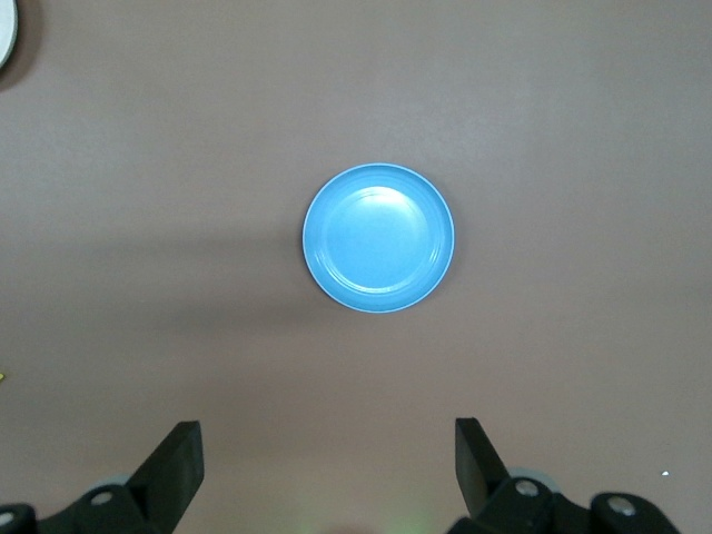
### Can I get the width of the blue plate, in millimeters? Roughly is fine.
Around 196 mm.

